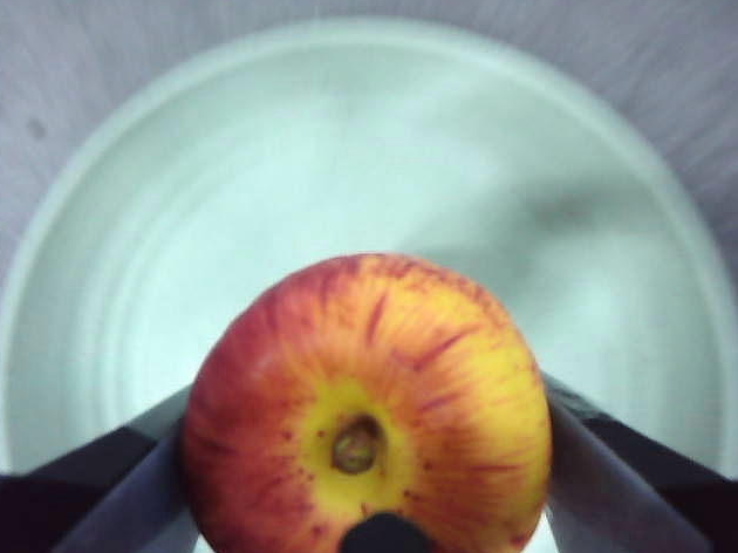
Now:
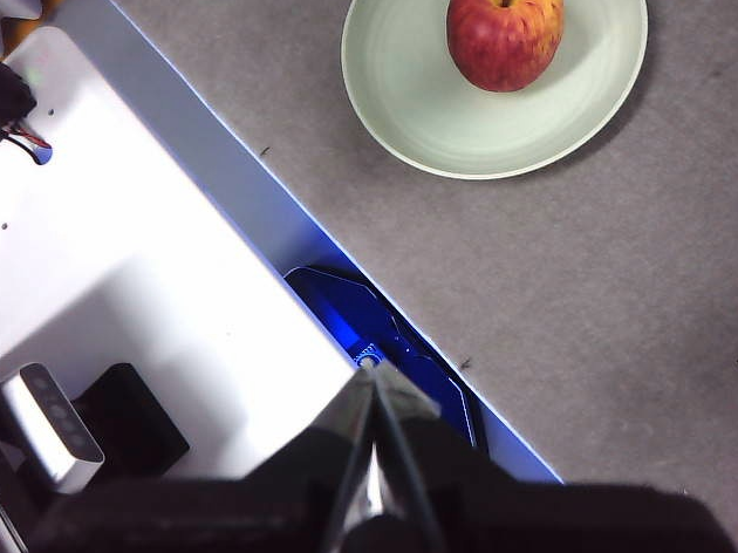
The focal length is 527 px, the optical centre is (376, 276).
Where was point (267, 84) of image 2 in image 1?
out of view
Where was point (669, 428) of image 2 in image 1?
out of view
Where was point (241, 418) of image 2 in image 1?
out of view
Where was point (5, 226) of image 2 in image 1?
out of view
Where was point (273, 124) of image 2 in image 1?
out of view
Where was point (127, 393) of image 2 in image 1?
out of view
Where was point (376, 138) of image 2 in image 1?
out of view
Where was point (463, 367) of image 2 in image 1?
out of view
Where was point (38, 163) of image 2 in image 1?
out of view
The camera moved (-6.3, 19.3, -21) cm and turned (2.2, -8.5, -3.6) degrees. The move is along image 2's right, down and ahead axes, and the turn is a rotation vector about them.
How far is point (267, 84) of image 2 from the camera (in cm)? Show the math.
Match in image 1: out of view, so can't triangulate
Estimated depth ≈ 41.8 cm
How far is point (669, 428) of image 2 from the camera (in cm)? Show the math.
Match in image 1: out of view, so can't triangulate
Estimated depth ≈ 32.2 cm
